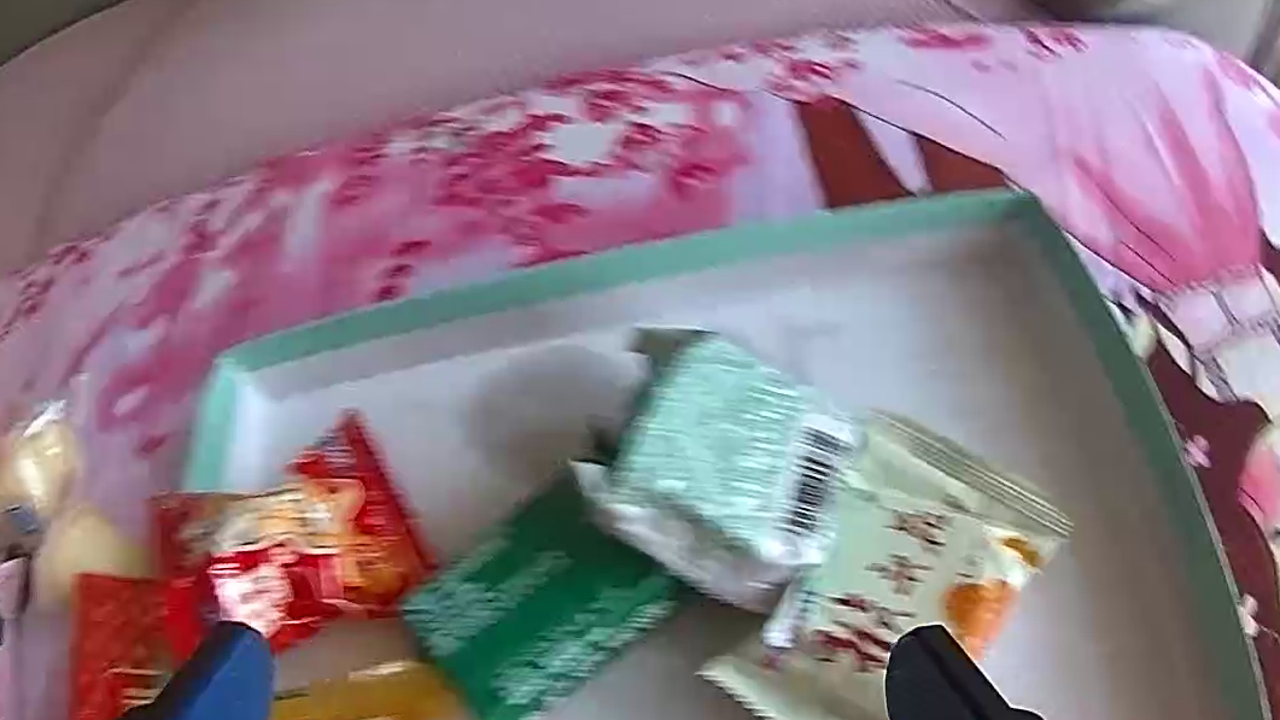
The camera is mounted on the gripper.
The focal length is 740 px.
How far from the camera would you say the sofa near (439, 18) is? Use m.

It's 0.396 m away.

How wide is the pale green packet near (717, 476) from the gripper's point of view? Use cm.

5.5 cm wide.

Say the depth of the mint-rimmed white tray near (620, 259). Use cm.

23.4 cm from the camera.

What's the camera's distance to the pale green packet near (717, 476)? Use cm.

It's roughly 16.4 cm from the lens.

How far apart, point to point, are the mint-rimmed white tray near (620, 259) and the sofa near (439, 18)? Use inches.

Close to 10.4 in.

